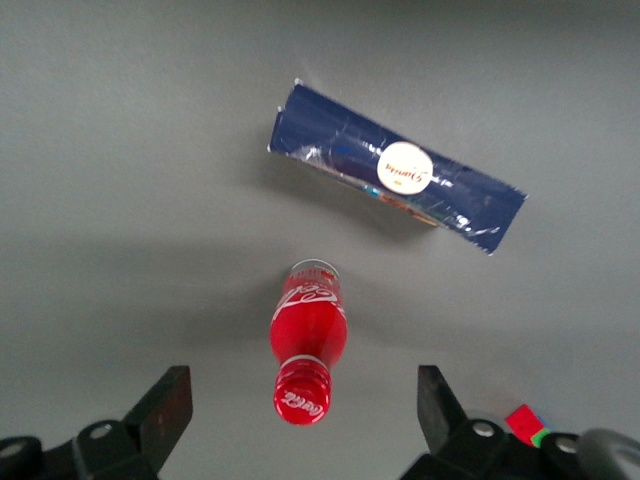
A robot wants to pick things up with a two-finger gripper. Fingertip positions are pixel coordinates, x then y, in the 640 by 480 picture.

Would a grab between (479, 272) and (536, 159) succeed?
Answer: No

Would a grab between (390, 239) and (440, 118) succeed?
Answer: Yes

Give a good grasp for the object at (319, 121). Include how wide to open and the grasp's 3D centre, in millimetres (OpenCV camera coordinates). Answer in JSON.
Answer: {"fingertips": [[372, 207], [411, 127]], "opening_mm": 57, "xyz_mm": [44, -47, 251]}

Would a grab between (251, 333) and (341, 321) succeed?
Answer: No

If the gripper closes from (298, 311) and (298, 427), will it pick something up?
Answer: Yes

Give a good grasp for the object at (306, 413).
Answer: [[258, 368], [349, 374]]

